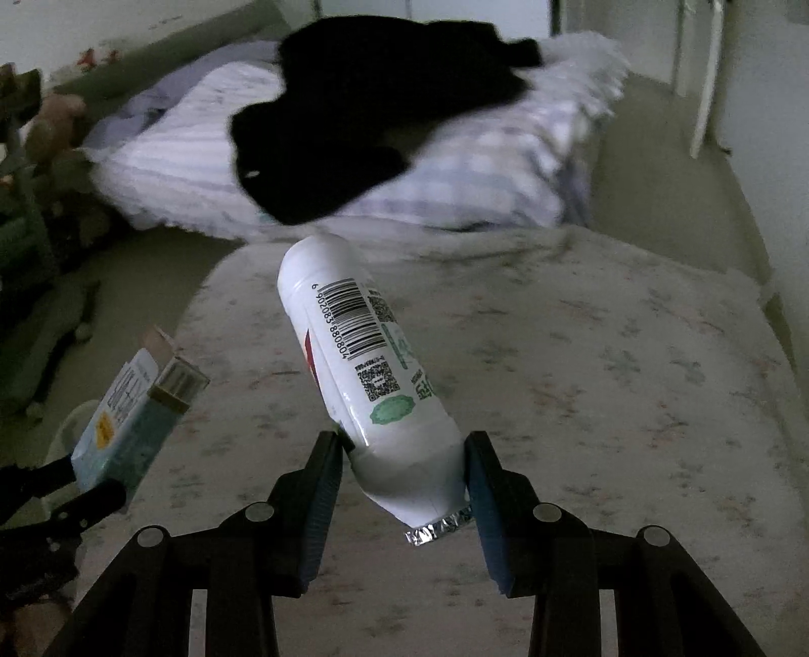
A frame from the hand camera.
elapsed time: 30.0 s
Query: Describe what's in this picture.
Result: A gripper holds a white container with a barcode over a floral-patterned cloth surface, with a second gripper holding a small box at left and a bed with dark clothing on it behind.
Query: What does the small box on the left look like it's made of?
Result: Cardboard
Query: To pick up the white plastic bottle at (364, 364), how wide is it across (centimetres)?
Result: Close to 3.6 cm.
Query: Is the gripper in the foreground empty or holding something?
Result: Holding something
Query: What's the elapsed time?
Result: 30.0 s
